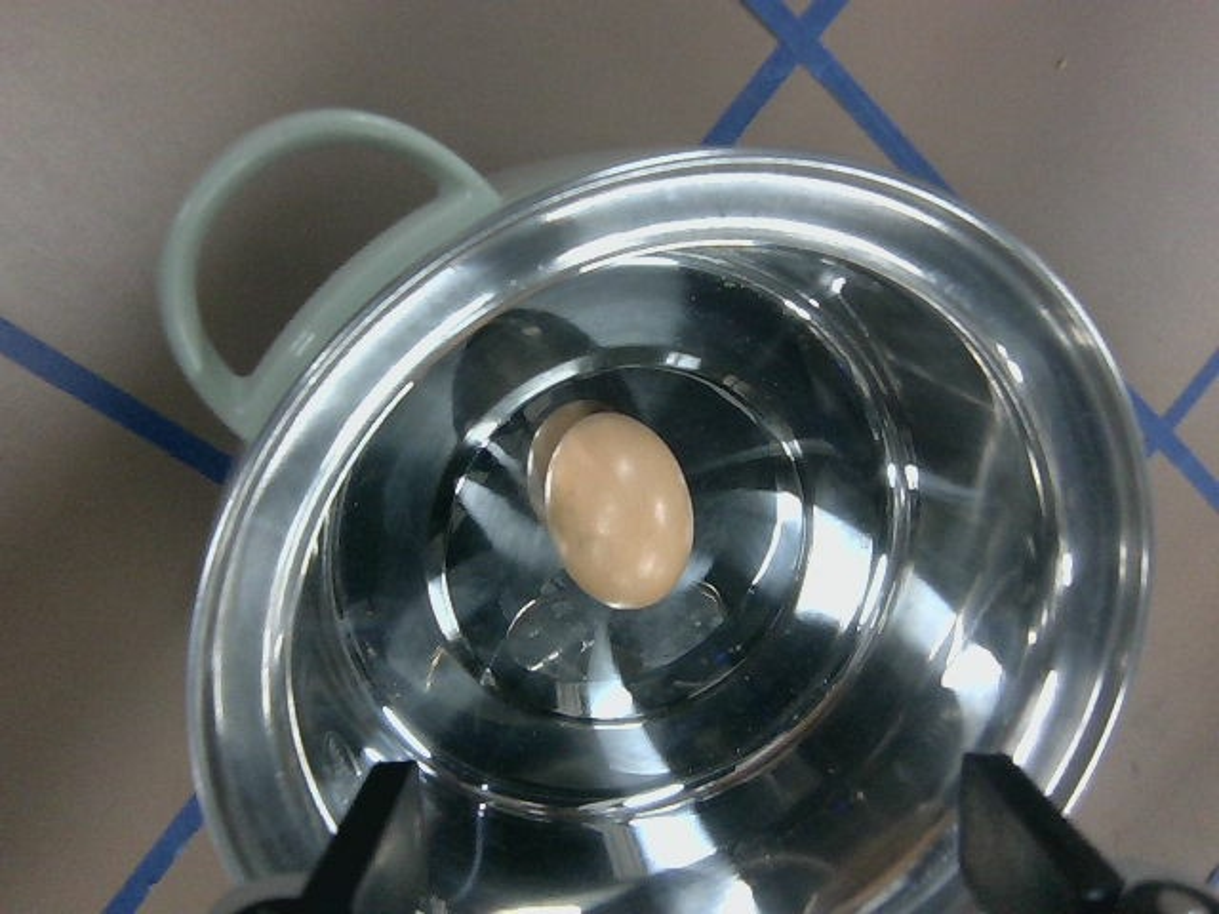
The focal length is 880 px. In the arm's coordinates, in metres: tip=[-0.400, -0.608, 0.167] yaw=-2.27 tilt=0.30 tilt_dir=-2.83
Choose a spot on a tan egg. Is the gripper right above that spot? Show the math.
Tan egg: pixel (619, 513)
Going straight down, the gripper lands at: (572, 579)
Error right in the picture ≈ 0.012 m
Error up in the picture ≈ 0.021 m
Picture right, in the arm's axes = (cos(yaw), sin(yaw)) = (cos(-2.27), sin(-2.27)) = (-0.644, -0.765)
Picture up, in the arm's axes = (-sin(yaw), cos(yaw)) = (0.765, -0.644)
Move = error right × picture right + error up × picture up = 0.012 × (-0.644, -0.765) + 0.021 × (0.765, -0.644) = (0.008, -0.023) m
New position = tip + move = (-0.400, -0.608) + (0.008, -0.023) = (-0.392, -0.631) m
Length of the move = √(0.008² + (-0.023)²) = 0.024 m
Lined up (within 0.02 m)? 0.024 ≥ 0.02, so no
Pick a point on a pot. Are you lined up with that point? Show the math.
Pot: pixel (886, 404)
Going straight down, the gripper lands at: (572, 579)
Error right in the picture ≈ 0.108 m
Error up in the picture ≈ 0.041 m
Picture right, in the arm's axes = (cos(yaw), sin(yaw)) = (cos(-2.27), sin(-2.27)) = (-0.644, -0.765)
Picture up, in the arm's axes = (-sin(yaw), cos(yaw)) = (0.765, -0.644)
Move = error right × picture right + error up × picture up = 0.108 × (-0.644, -0.765) + 0.041 × (0.765, -0.644) = (-0.038, -0.109) m
New position = tip + move = (-0.400, -0.608) + (-0.038, -0.109) = (-0.438, -0.717) m
Length of the move = √((-0.038)² + (-0.109)²) = 0.115 m
Lined up (within 0.02 m)? 0.115 ≥ 0.02, so no
